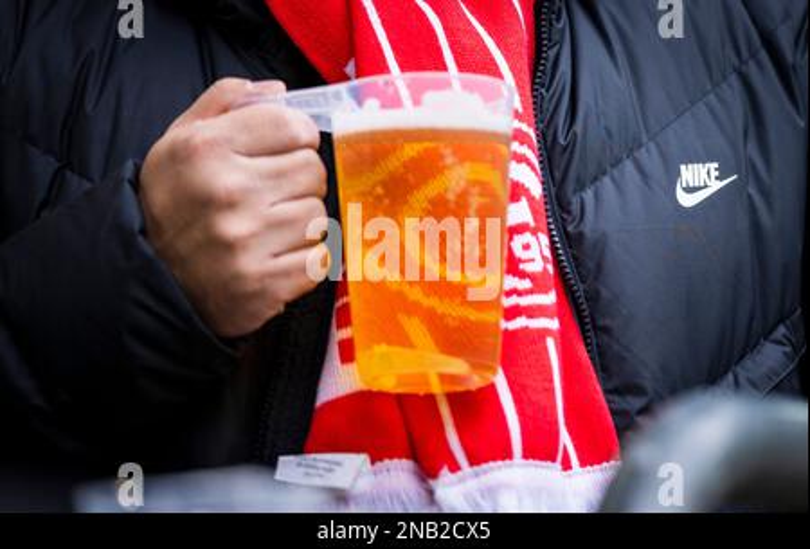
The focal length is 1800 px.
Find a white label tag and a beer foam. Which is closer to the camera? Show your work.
White label tag: pixel (323, 468), depth ≈ 87.6 cm
Beer foam: pixel (425, 116), depth ≈ 78.4 cm
Compare the depths: 78.4 < 87.6
Closer to the camera: beer foam
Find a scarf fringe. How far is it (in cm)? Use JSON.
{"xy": [479, 488], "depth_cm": 88.3}
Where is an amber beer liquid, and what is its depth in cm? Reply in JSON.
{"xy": [440, 294], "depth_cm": 80.7}
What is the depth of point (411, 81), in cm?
78.7
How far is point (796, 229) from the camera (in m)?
1.113
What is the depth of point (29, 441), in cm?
89.8
